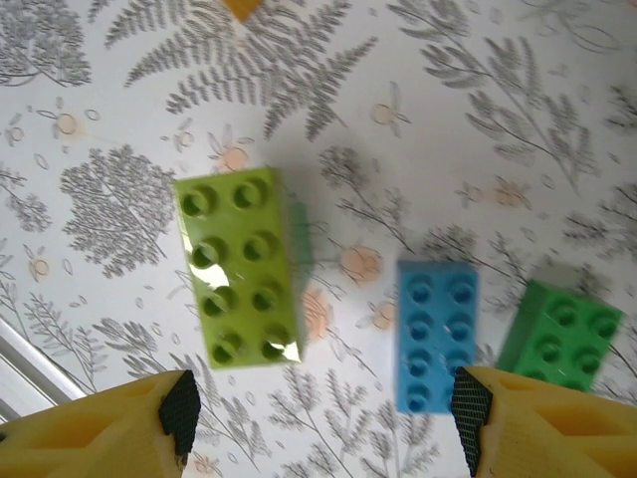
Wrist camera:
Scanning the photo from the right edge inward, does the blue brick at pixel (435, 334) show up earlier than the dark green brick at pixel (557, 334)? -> no
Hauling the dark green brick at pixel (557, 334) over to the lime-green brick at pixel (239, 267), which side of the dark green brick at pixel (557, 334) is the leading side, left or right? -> left
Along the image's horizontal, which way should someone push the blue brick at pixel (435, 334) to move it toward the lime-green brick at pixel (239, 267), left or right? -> left
